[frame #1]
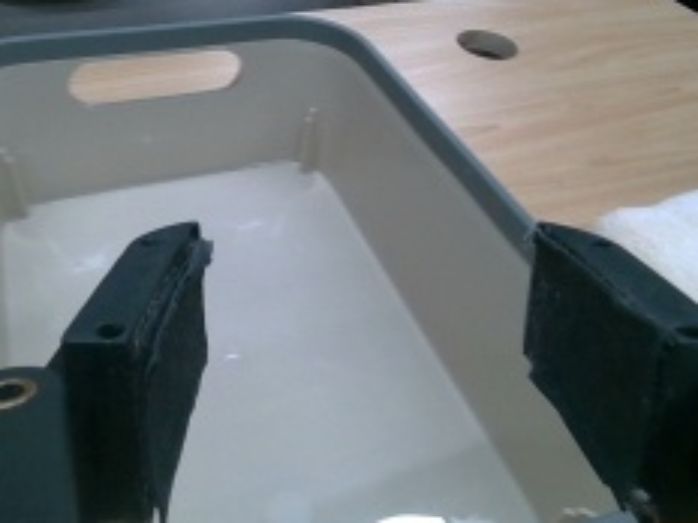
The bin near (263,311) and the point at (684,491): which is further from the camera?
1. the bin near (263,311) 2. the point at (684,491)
1. the bin near (263,311)
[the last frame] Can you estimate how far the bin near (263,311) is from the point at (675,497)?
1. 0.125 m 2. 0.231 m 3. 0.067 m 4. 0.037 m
2. 0.231 m
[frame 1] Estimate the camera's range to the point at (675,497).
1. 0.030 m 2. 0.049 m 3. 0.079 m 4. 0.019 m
3. 0.079 m
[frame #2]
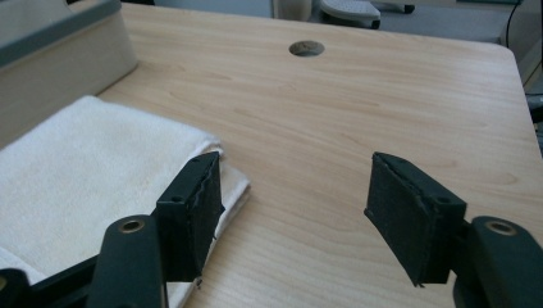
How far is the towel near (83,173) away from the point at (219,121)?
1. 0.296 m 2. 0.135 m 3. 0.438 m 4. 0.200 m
2. 0.135 m
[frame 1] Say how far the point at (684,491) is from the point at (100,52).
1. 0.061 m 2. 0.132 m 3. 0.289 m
3. 0.289 m
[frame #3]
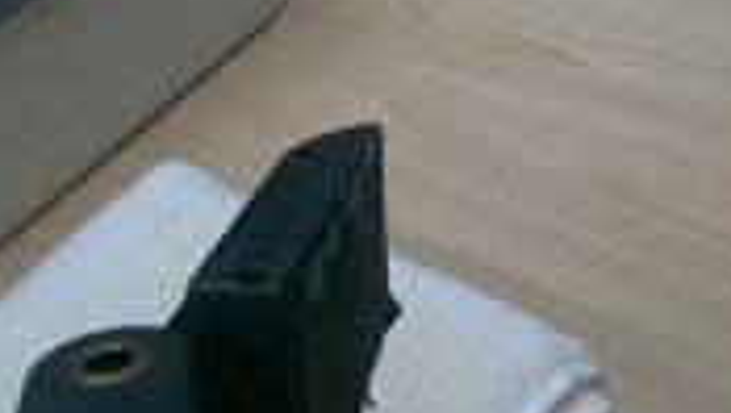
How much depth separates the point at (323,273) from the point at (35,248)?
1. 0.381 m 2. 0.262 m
2. 0.262 m
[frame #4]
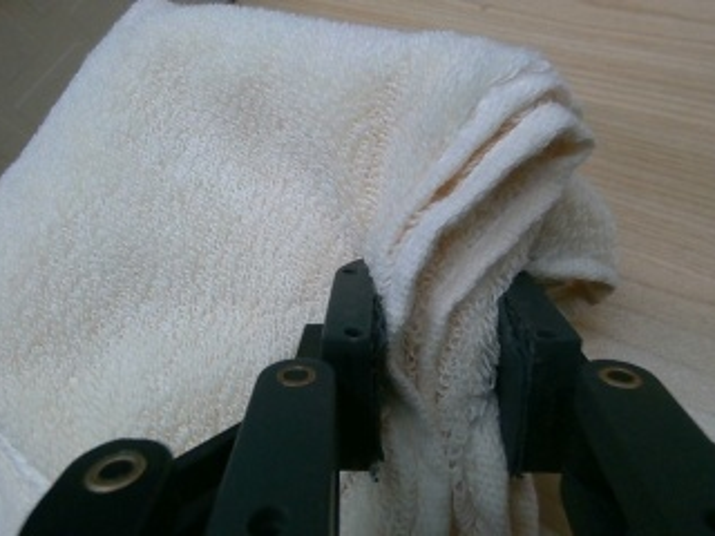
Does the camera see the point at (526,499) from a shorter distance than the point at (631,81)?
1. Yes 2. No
1. Yes
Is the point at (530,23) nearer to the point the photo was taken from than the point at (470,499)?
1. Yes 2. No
2. No
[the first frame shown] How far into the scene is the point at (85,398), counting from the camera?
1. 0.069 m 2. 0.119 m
1. 0.069 m
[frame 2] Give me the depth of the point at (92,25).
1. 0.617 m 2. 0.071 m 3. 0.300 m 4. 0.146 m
3. 0.300 m
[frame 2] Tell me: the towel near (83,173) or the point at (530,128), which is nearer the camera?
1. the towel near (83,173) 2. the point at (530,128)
1. the towel near (83,173)
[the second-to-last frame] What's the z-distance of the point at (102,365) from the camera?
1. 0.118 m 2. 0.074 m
2. 0.074 m
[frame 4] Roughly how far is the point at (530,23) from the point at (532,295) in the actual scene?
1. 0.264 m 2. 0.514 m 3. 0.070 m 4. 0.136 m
4. 0.136 m
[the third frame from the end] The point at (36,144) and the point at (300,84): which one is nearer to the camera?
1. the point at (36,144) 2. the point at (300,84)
1. the point at (36,144)
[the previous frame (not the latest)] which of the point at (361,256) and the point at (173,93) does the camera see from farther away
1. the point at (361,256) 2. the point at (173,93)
2. the point at (173,93)
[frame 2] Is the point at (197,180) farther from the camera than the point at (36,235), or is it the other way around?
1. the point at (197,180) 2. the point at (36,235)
2. the point at (36,235)
